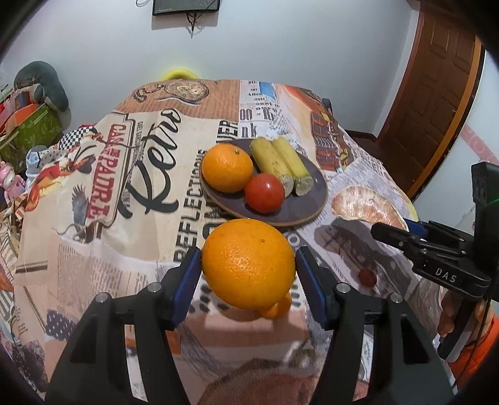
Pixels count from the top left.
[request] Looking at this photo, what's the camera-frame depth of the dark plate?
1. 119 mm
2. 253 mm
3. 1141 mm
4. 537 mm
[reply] 2
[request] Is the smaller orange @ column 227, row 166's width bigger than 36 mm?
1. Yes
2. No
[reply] 1
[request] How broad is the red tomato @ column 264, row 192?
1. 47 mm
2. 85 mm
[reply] 1
